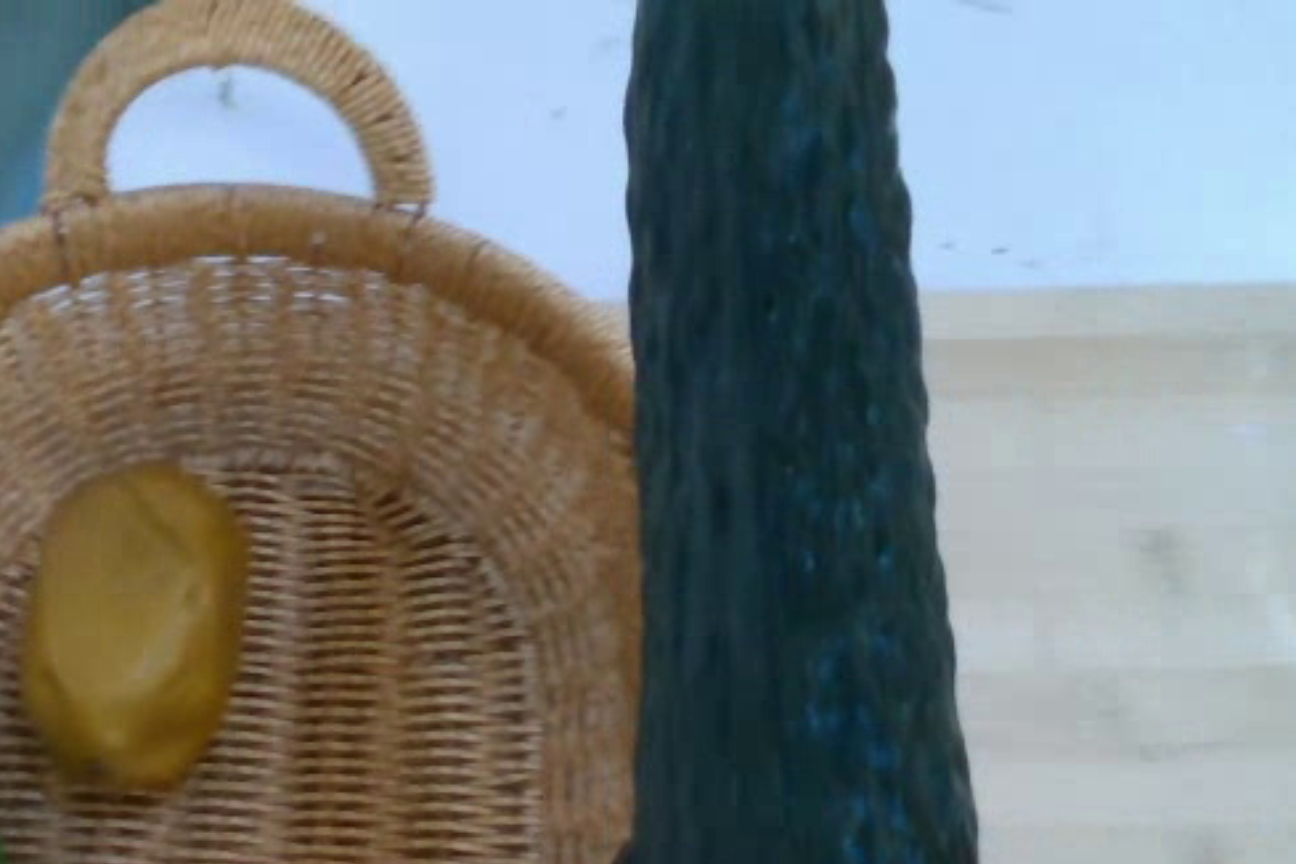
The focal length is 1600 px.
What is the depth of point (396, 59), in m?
0.591
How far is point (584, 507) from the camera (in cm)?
46.0
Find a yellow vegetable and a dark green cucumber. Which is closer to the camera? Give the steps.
Yellow vegetable: at (139, 608), depth ≈ 40.4 cm
Dark green cucumber: at (804, 780), depth ≈ 14.2 cm
Comparison: 14.2 < 40.4
Closer: dark green cucumber
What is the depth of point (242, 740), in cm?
45.1
